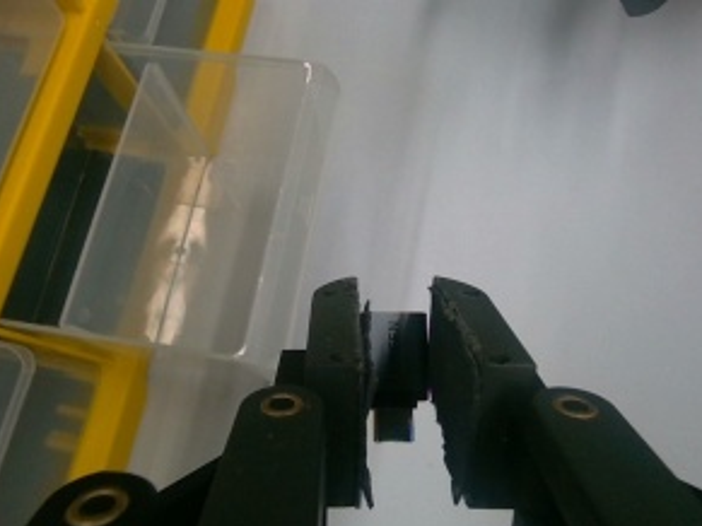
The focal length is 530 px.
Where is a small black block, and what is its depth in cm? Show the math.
Position in the image: (394, 355)
Opposite edges: (395, 313), (404, 440)
Span in the image = √((404 - 395)² + (440 - 313)²) = 127 px
True span ≈ 2.3 cm
Distance = focal length × true span / span in the image = 530 × 2.3 / 127 = 9.6 cm
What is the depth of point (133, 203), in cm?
22.2
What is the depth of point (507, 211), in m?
0.29
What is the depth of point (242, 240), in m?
0.30
